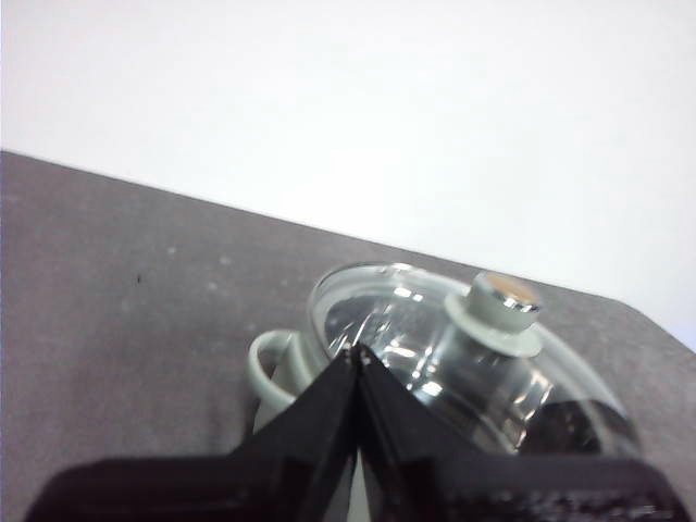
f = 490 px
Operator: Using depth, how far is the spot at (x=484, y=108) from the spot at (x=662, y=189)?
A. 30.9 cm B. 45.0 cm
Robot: B.
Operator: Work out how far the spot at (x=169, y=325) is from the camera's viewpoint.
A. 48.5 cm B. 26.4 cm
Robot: A.
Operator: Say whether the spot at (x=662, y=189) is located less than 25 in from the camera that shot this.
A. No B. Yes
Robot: A.
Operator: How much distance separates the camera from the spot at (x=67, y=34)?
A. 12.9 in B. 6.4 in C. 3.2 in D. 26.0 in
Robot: D.
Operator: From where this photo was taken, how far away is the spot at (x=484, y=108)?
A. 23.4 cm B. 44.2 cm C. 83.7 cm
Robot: C.
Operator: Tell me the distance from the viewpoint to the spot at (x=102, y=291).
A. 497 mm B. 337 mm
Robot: A.
